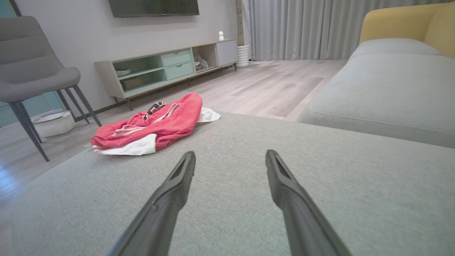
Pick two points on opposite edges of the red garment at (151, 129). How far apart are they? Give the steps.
Actual span ≈ 21.5 cm
Endpoints: (99, 149), (200, 112)
Span in pixels = √((200 - 99)² + (149 - 112)²) = 108 px
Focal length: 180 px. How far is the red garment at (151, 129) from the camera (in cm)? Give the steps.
Depth = focal length × actual span / span in pixels = 180 × 21.5 / 108 = 35.8 cm
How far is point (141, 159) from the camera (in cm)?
32.5
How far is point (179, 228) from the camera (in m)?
0.20
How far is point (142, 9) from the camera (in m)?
1.89
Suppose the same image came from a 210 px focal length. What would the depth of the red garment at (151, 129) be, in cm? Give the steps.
Depth = focal length × actual span / span in pixels = 210 × 21.5 / 108 = 41.8 cm
